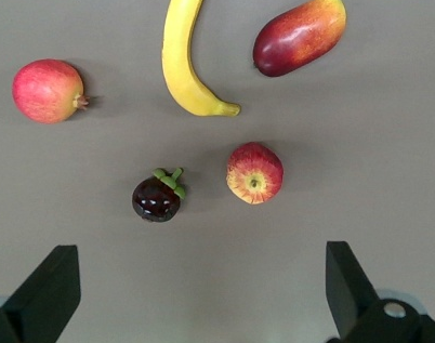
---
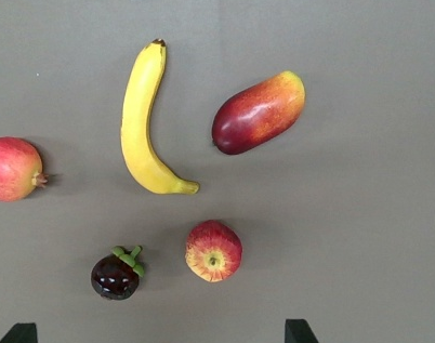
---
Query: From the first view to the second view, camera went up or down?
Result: Up.
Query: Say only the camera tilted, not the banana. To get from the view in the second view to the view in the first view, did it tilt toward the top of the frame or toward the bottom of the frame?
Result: Toward the bottom of the frame.
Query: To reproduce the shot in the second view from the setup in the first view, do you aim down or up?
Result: Up.
